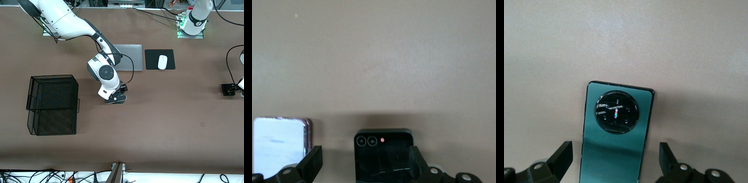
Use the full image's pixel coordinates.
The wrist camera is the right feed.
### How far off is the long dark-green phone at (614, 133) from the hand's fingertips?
Looks like 0.015 m.

